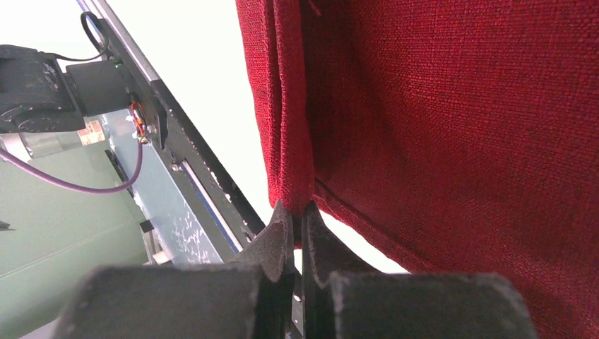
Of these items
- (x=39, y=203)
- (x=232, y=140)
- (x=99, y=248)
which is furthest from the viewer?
(x=99, y=248)

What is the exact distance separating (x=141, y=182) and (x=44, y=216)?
93.3 cm

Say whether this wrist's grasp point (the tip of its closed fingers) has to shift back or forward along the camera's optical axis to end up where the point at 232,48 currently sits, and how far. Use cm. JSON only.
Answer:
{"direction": "forward", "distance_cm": 4.8}

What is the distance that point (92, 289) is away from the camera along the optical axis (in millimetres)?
32

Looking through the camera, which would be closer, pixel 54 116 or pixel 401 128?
pixel 401 128

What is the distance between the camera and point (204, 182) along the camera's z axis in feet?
1.080

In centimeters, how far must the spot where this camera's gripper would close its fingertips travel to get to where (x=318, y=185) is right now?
3.1

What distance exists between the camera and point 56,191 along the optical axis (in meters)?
1.218

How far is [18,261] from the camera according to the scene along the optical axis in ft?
4.117

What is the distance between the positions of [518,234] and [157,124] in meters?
0.363

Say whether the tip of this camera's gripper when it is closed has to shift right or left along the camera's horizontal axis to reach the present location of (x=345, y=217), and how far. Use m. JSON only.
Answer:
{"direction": "right", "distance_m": 0.025}

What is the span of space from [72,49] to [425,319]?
79.7 centimetres

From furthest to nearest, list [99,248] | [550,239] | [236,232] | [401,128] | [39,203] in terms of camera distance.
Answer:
1. [99,248]
2. [39,203]
3. [236,232]
4. [401,128]
5. [550,239]

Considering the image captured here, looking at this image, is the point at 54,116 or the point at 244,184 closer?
the point at 244,184

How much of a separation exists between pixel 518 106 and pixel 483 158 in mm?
20

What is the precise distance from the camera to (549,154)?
8.6 cm

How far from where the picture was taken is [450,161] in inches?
4.41

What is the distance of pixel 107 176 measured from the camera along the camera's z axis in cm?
124.6

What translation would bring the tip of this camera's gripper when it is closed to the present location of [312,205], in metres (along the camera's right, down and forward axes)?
(0.006, -0.001, -0.020)

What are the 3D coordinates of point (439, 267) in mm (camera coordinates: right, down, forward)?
(60, 43, 133)

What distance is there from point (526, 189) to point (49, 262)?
178.6 centimetres

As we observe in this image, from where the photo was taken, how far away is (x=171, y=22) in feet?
0.836

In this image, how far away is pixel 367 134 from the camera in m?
0.141

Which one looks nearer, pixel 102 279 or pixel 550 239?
pixel 102 279

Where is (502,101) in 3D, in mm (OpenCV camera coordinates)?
(60, -20, 90)

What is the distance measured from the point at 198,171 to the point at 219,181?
0.050 meters

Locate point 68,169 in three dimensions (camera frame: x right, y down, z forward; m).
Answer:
(-0.885, -0.002, 1.139)
